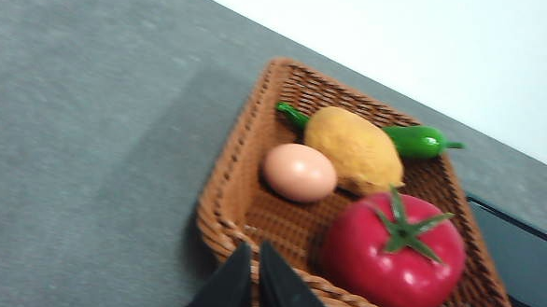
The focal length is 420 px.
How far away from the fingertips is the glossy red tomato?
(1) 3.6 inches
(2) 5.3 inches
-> (2)
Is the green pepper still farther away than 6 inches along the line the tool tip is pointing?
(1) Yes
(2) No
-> (1)
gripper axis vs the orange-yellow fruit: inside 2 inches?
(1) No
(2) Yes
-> (1)
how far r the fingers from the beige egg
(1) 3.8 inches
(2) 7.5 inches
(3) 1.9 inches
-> (2)
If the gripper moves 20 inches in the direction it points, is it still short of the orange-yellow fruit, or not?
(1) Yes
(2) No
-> (2)
